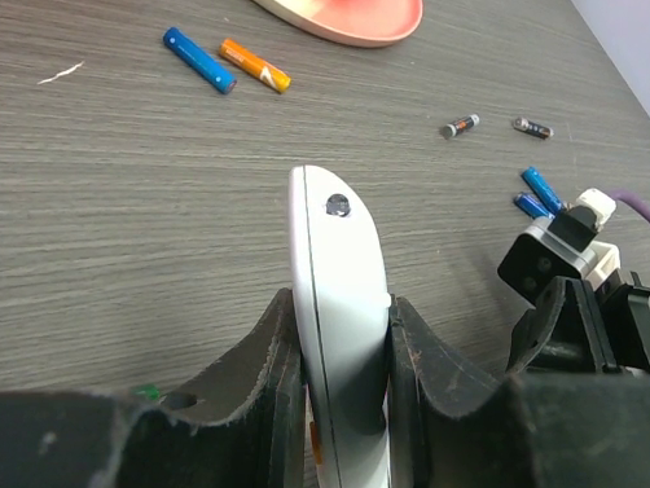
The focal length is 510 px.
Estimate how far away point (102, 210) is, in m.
0.21
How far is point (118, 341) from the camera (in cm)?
18.6
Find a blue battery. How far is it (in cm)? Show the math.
Location: (201, 62)
Opposite edges: (166, 31), (232, 88)
Apparent size = sqrt((232 - 166)^2 + (88 - 31)^2) = 87 px
Real size ≈ 4.5 cm
Depth = focal length * real size / apparent size = 510 * 4.5 / 87 = 26.4 cm
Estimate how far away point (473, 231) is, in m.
0.33
